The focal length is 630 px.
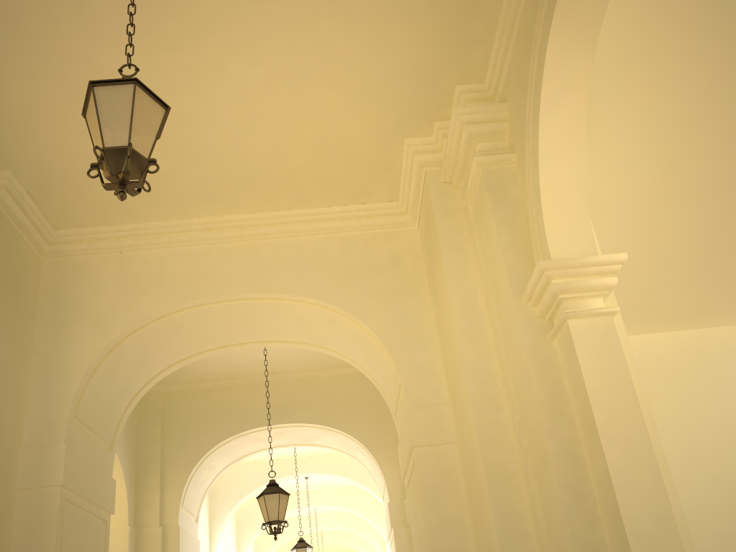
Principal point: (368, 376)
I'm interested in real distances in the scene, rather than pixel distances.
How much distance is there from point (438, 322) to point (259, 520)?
47.2 ft

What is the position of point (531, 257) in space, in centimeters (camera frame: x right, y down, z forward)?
(140, -102, 540)

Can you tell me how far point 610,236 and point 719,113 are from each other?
7.37ft

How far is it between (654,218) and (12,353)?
8.18 meters

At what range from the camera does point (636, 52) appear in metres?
6.12

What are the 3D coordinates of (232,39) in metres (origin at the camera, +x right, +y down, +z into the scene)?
(-1.16, -2.88, 5.39)

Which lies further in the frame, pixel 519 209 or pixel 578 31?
pixel 519 209

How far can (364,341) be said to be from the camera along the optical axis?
7511 millimetres

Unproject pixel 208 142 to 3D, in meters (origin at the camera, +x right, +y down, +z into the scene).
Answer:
(-1.62, -2.38, 6.41)

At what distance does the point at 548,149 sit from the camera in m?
4.92

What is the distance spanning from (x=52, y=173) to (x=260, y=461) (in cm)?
1086

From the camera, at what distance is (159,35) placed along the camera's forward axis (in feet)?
17.3

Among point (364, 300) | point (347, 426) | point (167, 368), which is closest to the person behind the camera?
point (364, 300)

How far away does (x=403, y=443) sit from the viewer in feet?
23.6

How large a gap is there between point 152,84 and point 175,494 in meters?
7.08

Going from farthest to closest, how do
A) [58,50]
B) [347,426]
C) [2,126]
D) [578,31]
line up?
[347,426] > [2,126] > [58,50] > [578,31]

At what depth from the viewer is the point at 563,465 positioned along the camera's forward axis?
467 centimetres

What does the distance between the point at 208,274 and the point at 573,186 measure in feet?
13.9

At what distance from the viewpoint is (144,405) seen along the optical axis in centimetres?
1139

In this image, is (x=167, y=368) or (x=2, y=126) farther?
(x=167, y=368)

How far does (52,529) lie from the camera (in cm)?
617

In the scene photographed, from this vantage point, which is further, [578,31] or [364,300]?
[364,300]

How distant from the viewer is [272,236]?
7.53 m
